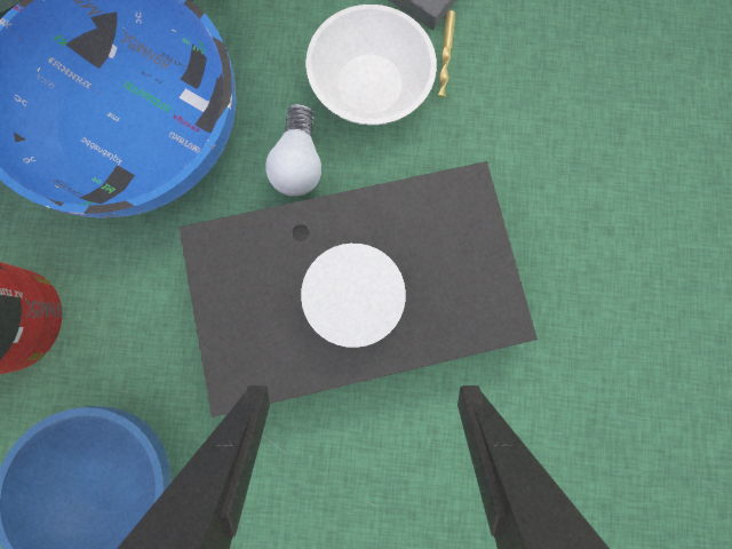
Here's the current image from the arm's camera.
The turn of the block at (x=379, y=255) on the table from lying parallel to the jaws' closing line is 13 deg.
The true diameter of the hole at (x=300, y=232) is 1.0 cm.
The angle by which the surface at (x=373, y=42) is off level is 46 deg.
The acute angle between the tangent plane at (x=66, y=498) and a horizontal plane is 36 deg.
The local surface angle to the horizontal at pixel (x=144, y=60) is 0 deg.
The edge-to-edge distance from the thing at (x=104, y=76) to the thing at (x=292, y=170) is 2.5 cm.
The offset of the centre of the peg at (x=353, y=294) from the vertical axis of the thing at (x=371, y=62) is 14.6 cm.
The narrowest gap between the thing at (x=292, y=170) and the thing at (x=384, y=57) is 0.8 cm.
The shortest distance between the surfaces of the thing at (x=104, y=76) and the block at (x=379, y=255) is 1.7 cm.
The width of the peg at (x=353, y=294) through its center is 5.3 cm.
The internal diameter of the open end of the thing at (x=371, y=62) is 7.4 cm.
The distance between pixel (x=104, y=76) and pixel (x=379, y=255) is 22.1 cm.
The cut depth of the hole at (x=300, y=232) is 0.3 cm.
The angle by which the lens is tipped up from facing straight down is 8 deg.
